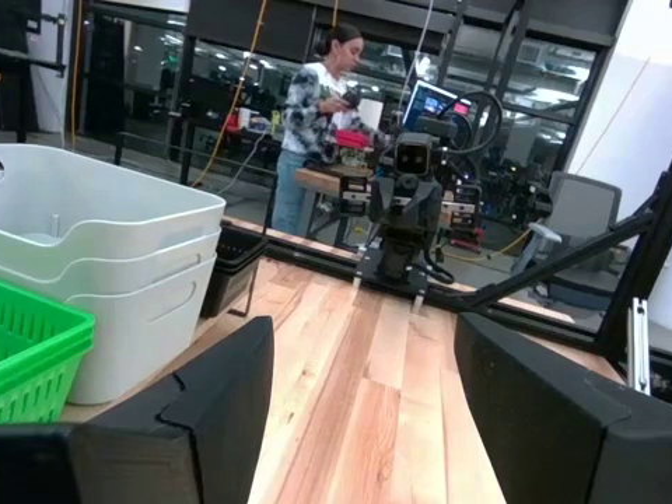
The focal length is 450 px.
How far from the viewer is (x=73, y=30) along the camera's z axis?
3340mm

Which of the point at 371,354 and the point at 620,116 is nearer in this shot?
the point at 371,354

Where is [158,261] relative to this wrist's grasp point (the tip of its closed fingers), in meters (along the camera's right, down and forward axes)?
(-0.132, -0.014, 0.206)

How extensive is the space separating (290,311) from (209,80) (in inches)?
130.57

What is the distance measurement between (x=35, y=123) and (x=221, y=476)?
4176 millimetres

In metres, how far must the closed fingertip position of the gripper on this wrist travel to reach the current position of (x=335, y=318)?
0.519

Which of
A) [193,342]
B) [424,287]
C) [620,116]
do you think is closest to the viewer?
[193,342]

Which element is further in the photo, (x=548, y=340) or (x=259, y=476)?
(x=548, y=340)

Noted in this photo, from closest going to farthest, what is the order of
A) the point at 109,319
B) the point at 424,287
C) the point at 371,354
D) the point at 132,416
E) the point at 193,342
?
the point at 132,416
the point at 109,319
the point at 193,342
the point at 371,354
the point at 424,287

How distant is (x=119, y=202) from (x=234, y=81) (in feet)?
10.953

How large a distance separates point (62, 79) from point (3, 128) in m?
0.559

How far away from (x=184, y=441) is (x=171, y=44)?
4.079 meters

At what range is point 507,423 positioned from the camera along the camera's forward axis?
83mm

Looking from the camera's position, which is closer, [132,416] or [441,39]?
[132,416]

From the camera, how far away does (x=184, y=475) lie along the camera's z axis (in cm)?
5.5

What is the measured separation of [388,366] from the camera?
0.528m

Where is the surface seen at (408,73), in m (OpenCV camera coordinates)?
(0.576, -1.437, 3.677)

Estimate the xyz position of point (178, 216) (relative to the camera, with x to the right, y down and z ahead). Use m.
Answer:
(-0.113, -0.025, 0.320)

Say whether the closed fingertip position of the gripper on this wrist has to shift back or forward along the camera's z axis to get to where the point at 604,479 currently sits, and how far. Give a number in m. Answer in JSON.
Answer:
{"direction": "back", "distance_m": 0.050}

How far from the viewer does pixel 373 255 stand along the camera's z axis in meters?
0.814

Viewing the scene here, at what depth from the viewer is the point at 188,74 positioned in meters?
3.482

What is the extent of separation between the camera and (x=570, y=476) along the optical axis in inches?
2.59

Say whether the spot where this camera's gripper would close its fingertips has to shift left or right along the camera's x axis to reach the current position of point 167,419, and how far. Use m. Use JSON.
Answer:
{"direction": "left", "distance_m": 0.029}

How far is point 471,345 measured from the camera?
0.321 feet

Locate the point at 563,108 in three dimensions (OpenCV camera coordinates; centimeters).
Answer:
(173.0, -109.3, 349.9)

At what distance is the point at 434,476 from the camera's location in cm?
37.0

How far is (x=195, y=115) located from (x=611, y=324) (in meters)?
3.401
